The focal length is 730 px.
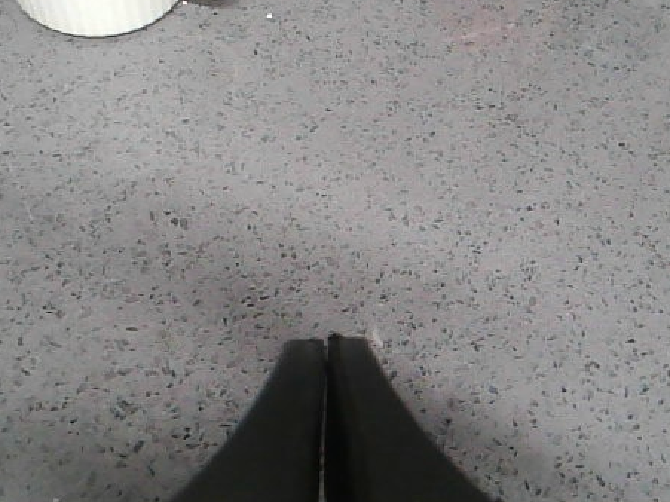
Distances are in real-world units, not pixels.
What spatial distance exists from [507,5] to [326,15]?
88mm

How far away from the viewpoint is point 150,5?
309mm

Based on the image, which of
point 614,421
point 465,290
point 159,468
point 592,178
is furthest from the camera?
point 592,178

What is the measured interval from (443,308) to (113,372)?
0.369 feet

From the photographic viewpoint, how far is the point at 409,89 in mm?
312

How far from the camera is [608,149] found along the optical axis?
304 mm

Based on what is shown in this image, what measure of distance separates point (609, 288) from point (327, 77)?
14.2 cm

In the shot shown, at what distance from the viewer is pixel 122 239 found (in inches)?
10.27

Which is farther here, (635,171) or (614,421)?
(635,171)

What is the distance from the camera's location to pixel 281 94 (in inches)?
11.96

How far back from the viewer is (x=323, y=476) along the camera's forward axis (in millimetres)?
96

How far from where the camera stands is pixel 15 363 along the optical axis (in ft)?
0.769

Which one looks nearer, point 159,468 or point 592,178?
point 159,468

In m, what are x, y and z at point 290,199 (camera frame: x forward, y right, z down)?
(0.277, -0.017, -0.019)

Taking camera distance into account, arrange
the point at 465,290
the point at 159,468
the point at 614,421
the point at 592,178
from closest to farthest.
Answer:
the point at 159,468 → the point at 614,421 → the point at 465,290 → the point at 592,178

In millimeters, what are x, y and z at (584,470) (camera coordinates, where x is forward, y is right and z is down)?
(232, 77, 67)

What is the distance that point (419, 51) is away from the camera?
1.064 feet

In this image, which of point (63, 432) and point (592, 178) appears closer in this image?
point (63, 432)

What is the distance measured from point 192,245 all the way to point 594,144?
0.170 metres

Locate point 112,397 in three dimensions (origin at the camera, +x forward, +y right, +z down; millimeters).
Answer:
(231, -70, 46)

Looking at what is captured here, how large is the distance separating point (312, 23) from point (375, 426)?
27.3cm

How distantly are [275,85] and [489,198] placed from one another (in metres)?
0.101

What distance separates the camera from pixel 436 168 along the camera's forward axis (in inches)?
11.44
